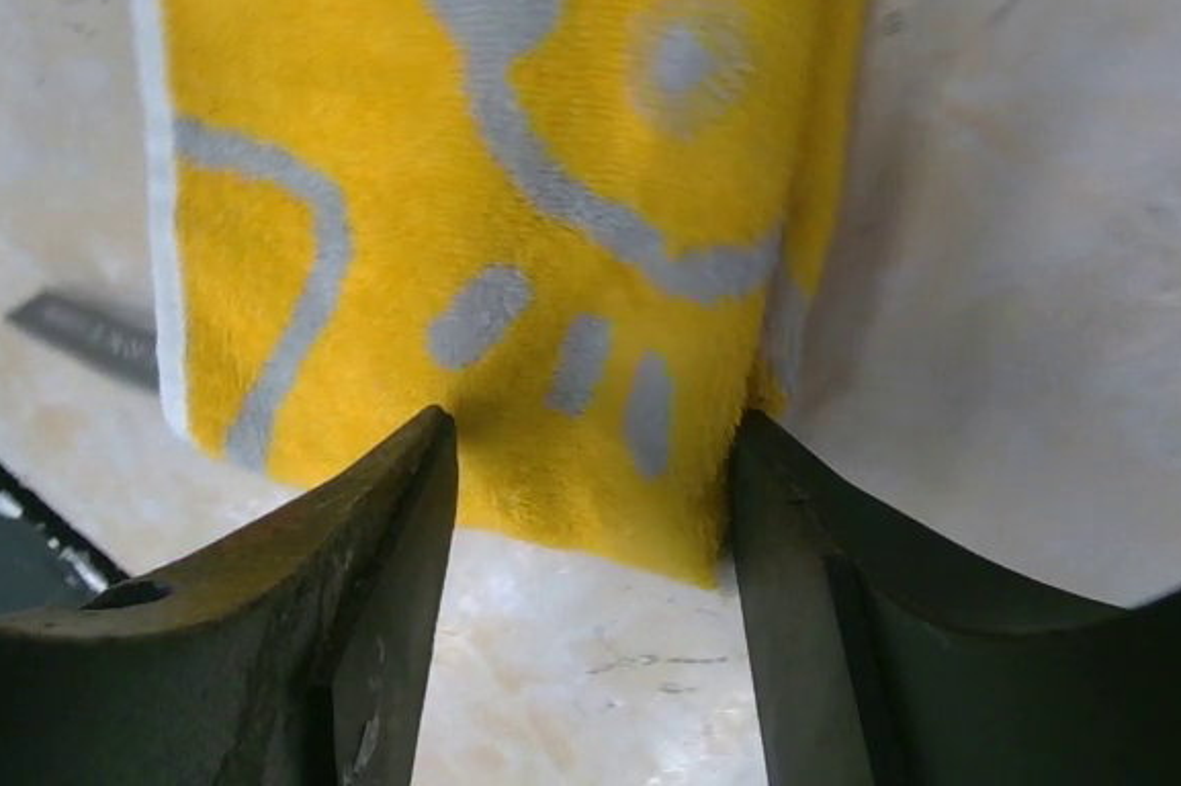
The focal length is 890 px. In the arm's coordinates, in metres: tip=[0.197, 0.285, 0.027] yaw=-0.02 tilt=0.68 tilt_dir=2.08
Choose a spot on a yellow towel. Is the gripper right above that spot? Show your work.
Yellow towel: at (500, 9)
Spot straight below the gripper: (595, 422)
Error right in the image ≈ -0.014 m
Error up in the image ≈ 0.067 m
Image right, in the arm's axes = (cos(yaw), sin(yaw)) = (cos(-0.02), sin(-0.02)) = (1.000, -0.020)
Image up, in the arm's axes = (-sin(yaw), cos(yaw)) = (0.020, 1.000)
Move = error right × image right + error up × image up = -0.014 × (1.000, -0.020) + 0.067 × (0.020, 1.000) = (-0.013, 0.067) m
Target = tip + move = (0.197, 0.285) + (-0.013, 0.067) = (0.184, 0.352) m
Length of the move = √((-0.013)² + 0.067²) = 0.068 m
Lined up (within 0.02 m)? 0.068 ≥ 0.02, so no
